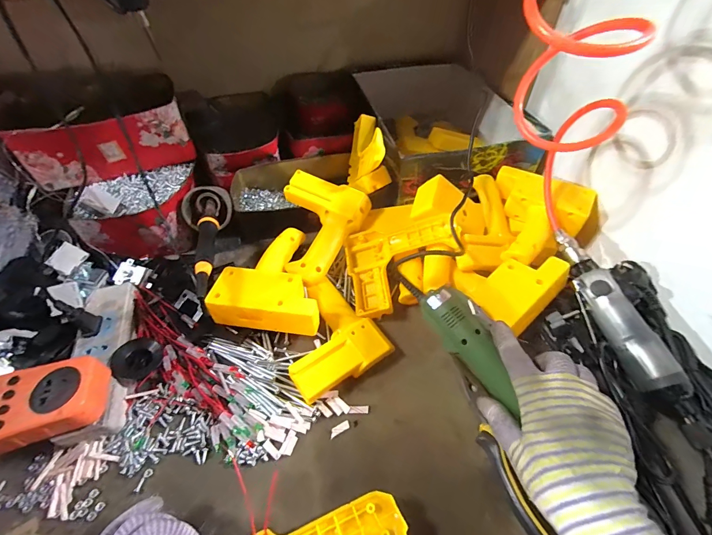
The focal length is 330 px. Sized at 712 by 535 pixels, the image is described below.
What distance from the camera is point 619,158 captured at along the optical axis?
40.2 centimetres

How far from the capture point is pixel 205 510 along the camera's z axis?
0.297 metres

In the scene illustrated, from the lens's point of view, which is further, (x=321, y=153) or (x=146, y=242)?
(x=321, y=153)

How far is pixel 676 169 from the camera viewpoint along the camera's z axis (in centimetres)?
34.6

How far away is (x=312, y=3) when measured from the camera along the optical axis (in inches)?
23.25

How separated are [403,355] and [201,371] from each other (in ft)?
0.763

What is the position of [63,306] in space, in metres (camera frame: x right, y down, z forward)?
(-0.313, 0.042, 0.351)

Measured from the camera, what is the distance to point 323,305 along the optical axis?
41.3 centimetres

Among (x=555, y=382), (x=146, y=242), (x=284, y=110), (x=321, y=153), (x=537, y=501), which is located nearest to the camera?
(x=537, y=501)

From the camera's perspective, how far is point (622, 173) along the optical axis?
1.315ft

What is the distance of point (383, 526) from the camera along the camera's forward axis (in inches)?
10.46

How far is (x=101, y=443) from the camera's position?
0.324 m

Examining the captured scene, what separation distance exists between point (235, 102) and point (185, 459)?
24.70 inches

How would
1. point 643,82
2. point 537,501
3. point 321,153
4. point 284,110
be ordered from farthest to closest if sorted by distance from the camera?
point 284,110, point 321,153, point 643,82, point 537,501

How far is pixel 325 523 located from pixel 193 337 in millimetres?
248

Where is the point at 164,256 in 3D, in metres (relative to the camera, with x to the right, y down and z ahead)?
(-0.280, -0.016, 0.480)

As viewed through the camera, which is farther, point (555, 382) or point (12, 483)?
point (12, 483)

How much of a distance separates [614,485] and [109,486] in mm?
422

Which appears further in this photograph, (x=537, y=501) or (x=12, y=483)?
(x=12, y=483)

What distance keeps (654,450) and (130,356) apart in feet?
1.734

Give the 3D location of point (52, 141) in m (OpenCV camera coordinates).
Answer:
(-0.384, -0.159, 0.415)

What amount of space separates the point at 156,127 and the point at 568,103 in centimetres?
58.2

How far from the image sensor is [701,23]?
0.305m
